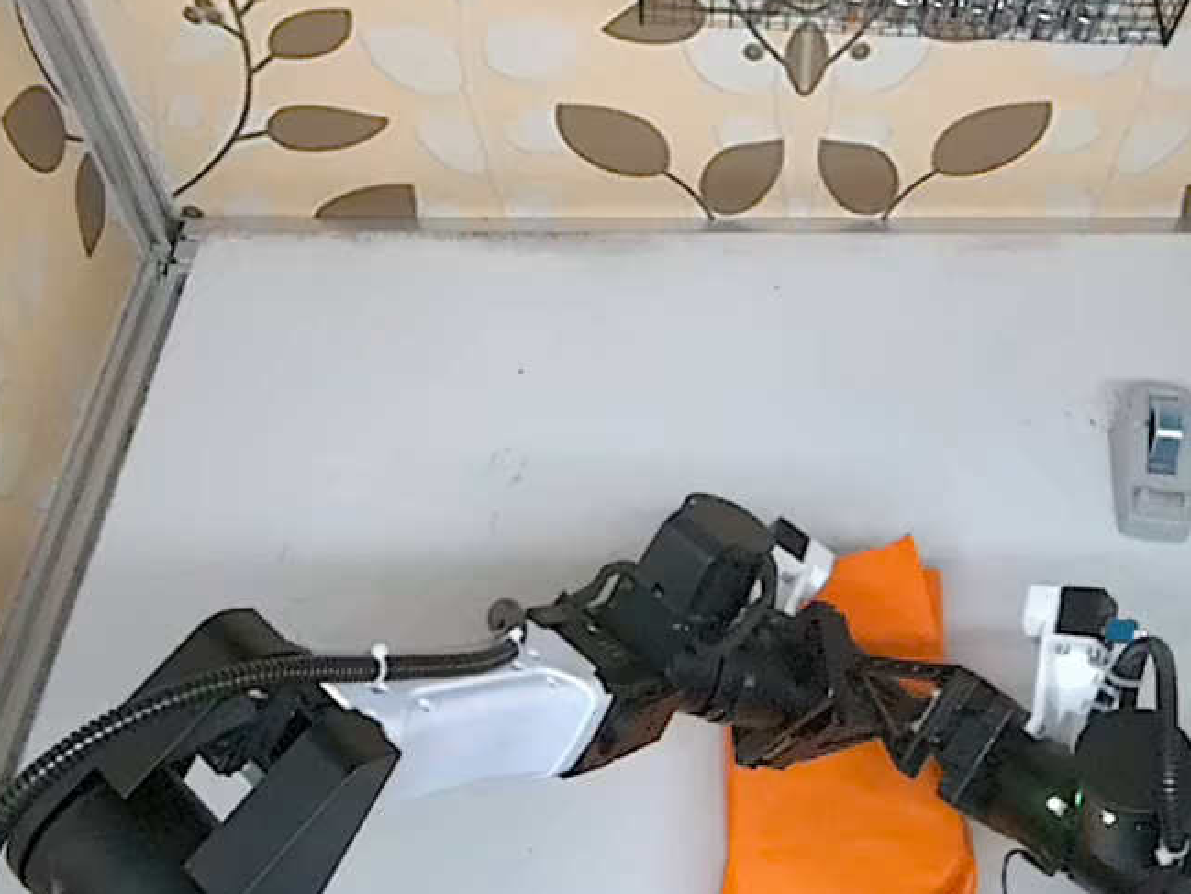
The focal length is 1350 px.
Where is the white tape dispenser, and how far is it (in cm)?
(1155, 424), 102.6 cm
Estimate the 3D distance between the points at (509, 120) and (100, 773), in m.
0.782
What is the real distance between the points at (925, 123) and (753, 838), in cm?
63.2
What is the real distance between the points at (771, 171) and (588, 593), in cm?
57.8
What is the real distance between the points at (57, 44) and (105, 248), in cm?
18.6
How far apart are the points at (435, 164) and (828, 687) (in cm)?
66.3
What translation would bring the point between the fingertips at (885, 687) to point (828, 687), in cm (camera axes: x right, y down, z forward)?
-4.0, -1.5, -6.4
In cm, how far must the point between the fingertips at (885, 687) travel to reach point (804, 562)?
9.2
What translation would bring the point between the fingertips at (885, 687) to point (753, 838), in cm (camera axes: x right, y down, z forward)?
-8.1, 8.7, -1.3
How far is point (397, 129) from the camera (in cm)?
118.3
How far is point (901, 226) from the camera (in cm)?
125.5
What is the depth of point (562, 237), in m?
1.224
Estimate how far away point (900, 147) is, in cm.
119.8
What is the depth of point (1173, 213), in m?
1.251
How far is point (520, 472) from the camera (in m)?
1.065
